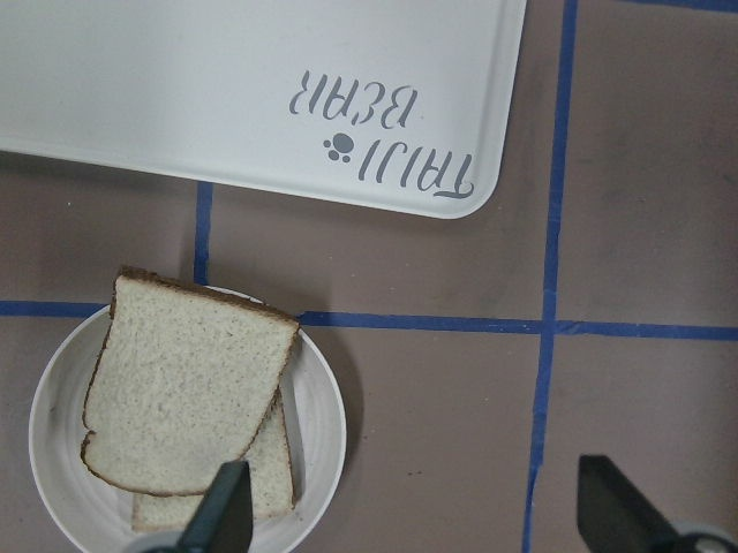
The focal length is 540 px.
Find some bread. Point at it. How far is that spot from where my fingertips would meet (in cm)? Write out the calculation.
Where the fingertips would meet: pixel (410, 469), depth: about 16.0 cm
Bread: pixel (193, 360), depth: about 31.6 cm
Ahead = object depth - fingertip depth = 31.6 - 16.0 = 15.6 cm
Right of the fingertips: about -11.7 cm
Down from the fingertips: about -0.8 cm
Total distance = sqrt(ahead^2 + right^2 + down^2) = sqrt(15.6^2 + (-11.7)^2 + (-0.8)^2) = 19.5 cm
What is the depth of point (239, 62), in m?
0.351
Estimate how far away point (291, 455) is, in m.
0.367
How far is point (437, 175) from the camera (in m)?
0.367
